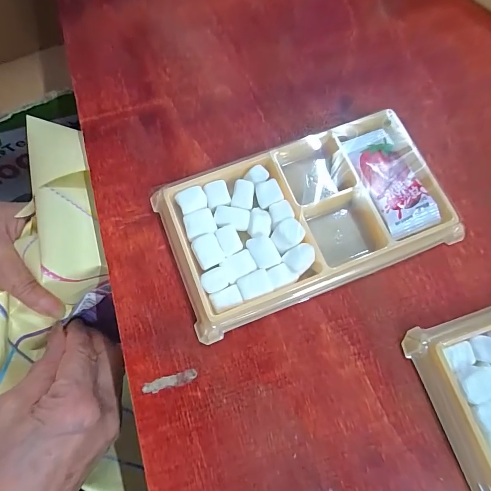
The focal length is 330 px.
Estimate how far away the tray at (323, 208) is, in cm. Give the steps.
Edges: (179, 273), (431, 170)
Real span ≈ 13.4 cm
Apparent span = √((431 - 179)² + (273 - 170)²) = 272 px
Depth = focal length × real span / apparent span = 330 × 13.4 / 272 = 16.3 cm
